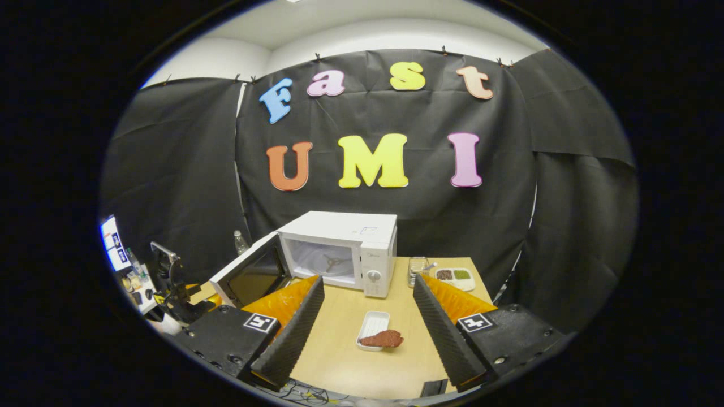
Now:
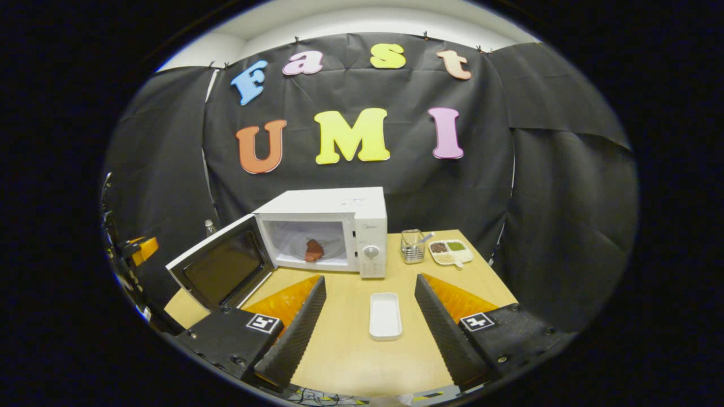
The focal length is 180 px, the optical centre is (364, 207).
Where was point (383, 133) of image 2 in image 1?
[403, 159]
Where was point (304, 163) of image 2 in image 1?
[328, 185]
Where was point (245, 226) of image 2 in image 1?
[271, 243]
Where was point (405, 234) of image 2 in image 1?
[413, 260]
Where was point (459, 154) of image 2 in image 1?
[477, 182]
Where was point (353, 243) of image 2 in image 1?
[359, 266]
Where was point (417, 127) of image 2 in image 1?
[437, 153]
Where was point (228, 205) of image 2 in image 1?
[257, 217]
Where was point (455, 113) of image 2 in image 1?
[474, 138]
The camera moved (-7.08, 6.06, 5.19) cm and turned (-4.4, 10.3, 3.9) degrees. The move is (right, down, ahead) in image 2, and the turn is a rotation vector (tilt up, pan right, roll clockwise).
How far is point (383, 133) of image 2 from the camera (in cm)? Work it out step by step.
Match in image 1: (403, 159)
Lens distortion: too large to triangulate
Depth ≈ 80.1 cm
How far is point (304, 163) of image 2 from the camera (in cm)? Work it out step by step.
Match in image 1: (328, 185)
Lens distortion: too large to triangulate
Depth ≈ 82.2 cm
